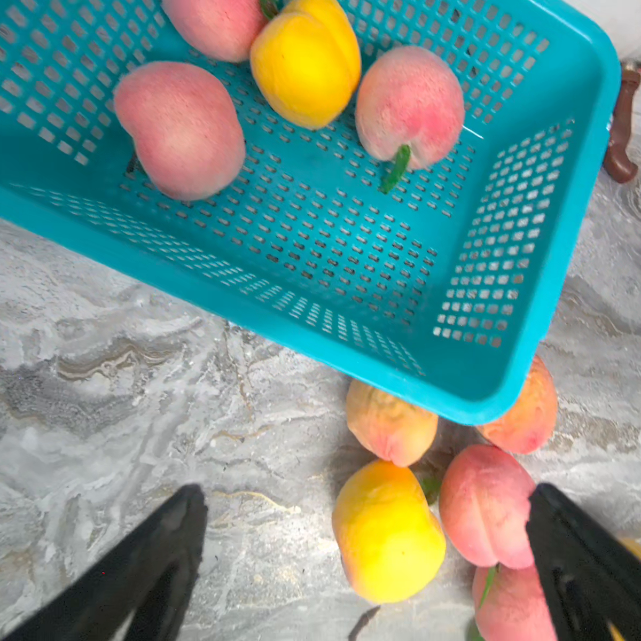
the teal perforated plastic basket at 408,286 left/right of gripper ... Right
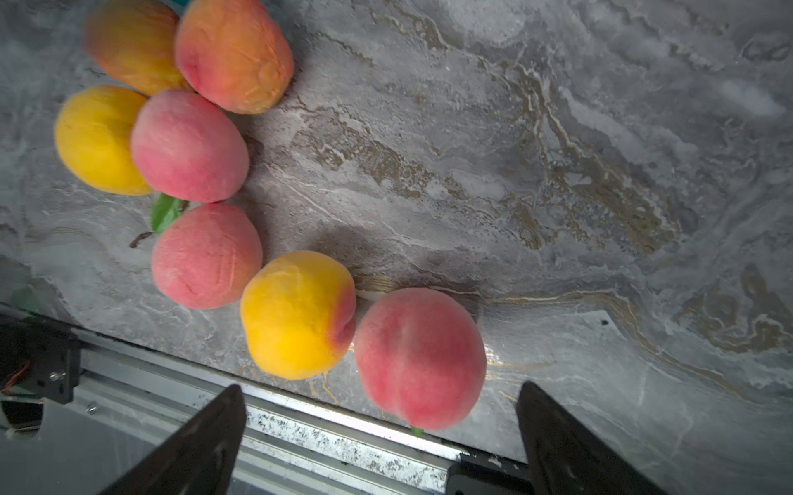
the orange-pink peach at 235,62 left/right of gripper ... Left
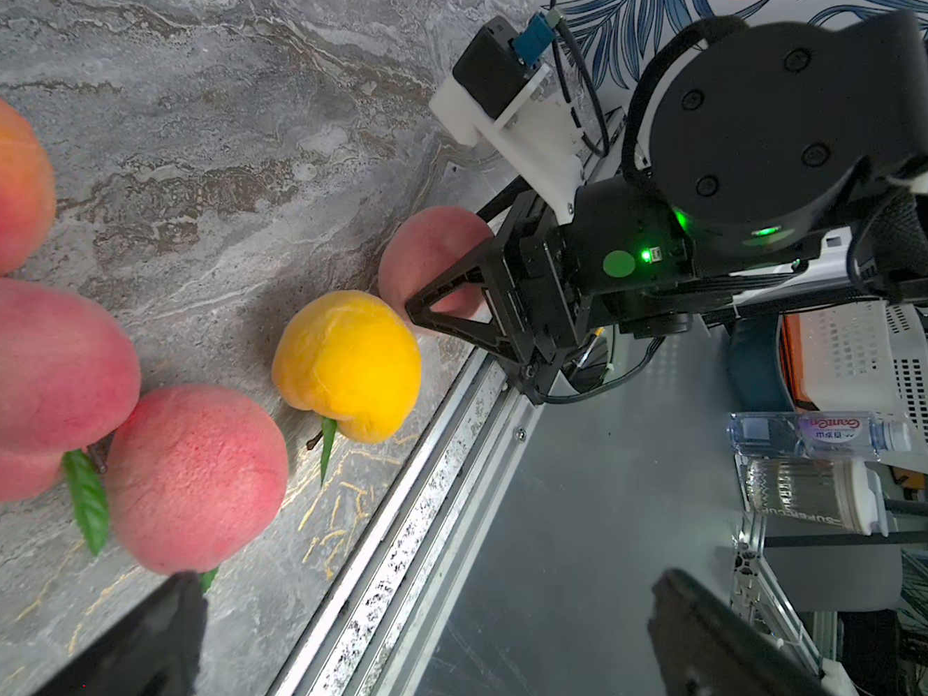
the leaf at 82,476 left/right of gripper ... Left
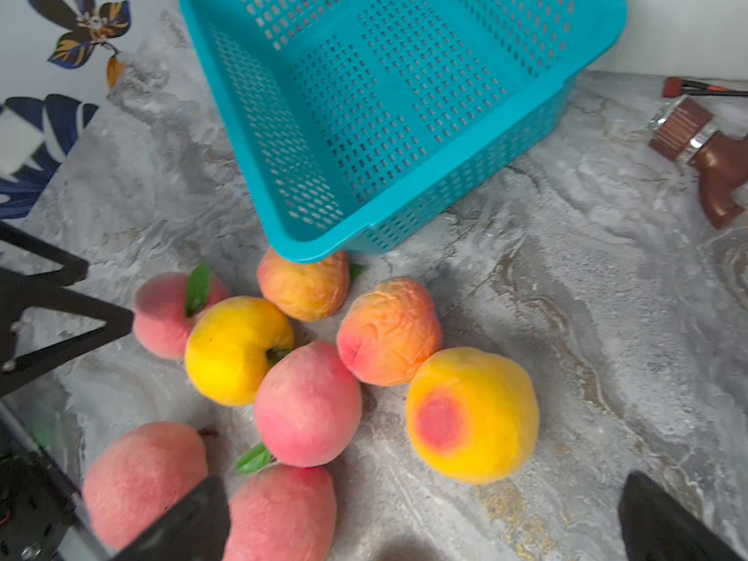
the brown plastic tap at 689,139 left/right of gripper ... Right
